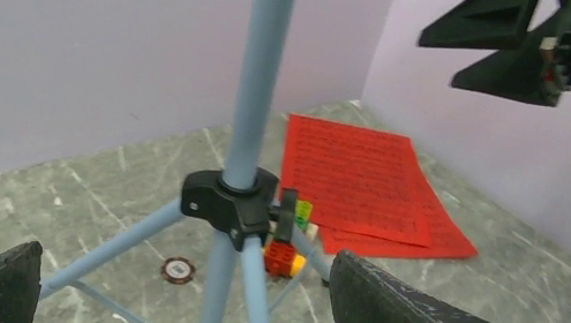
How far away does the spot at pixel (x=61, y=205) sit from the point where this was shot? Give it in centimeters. 59.8
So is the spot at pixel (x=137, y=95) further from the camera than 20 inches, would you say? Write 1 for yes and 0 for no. 1
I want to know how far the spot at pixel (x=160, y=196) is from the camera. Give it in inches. 25.8
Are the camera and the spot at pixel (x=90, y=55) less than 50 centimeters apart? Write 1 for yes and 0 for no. 0
